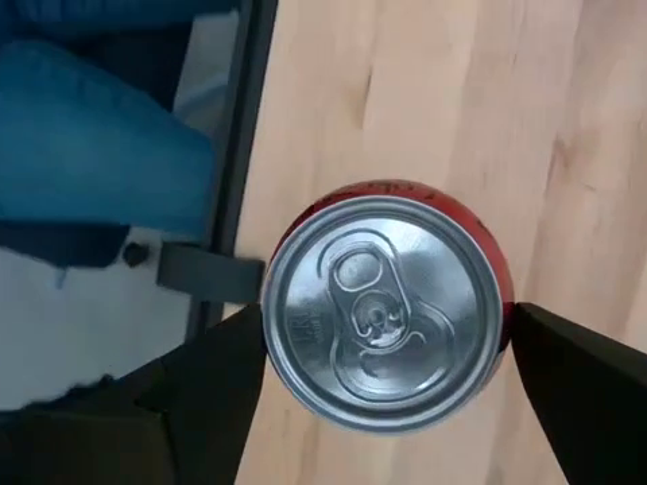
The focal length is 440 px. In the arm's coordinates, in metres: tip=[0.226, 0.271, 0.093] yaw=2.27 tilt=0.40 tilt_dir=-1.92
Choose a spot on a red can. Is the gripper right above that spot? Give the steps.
Red can: pixel (384, 313)
Going straight down, the gripper lands at: (396, 318)
Offset right in the image ≈ -0.001 m
Offset up in the image ≈ 0.003 m
Image right, in the arm's axes = (cos(yaw), sin(yaw)) = (cos(2.27), sin(2.27)) = (-0.644, 0.765)
Image up, in the arm's axes = (-sin(yaw), cos(yaw)) = (-0.765, -0.644)
Move = offset right * image right + offset up * image up = -0.001 * (-0.644, 0.765) + 0.003 * (-0.765, -0.644) = (-0.002, -0.003) m
New position = tip + move = (0.226, 0.271) + (-0.002, -0.003) = (0.224, 0.268) m
Length of the move = sqrt((-0.002)^2 + (-0.003)^2) = 0.004 m
Lined up (within 0.02 m)? 0.004 < 0.02, so yes
